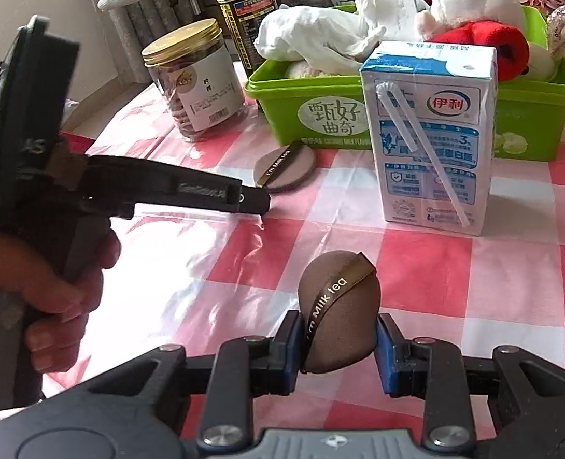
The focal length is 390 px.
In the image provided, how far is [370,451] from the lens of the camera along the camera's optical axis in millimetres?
52

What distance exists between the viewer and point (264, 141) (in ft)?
1.118

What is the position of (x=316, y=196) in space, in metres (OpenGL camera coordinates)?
(0.023, 0.023, -0.268)

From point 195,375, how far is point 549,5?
1027mm

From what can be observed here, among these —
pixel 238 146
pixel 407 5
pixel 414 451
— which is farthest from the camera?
pixel 238 146

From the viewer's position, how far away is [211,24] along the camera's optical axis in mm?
325

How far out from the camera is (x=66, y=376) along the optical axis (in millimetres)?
224

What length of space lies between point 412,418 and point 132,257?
231mm

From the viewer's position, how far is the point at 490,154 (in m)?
0.166

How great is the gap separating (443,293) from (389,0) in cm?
20.7

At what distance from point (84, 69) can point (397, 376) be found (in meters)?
1.799

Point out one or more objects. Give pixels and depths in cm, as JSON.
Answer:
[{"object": "tub", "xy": [327, 118], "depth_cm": 27.9}]

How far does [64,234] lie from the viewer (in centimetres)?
16.6

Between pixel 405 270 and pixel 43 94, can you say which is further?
pixel 405 270

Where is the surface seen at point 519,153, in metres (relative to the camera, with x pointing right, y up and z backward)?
(0.164, 0.054, -0.231)

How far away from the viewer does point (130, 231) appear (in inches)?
12.34

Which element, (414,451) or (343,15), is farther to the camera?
(343,15)

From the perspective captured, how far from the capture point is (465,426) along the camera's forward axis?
5.5 centimetres
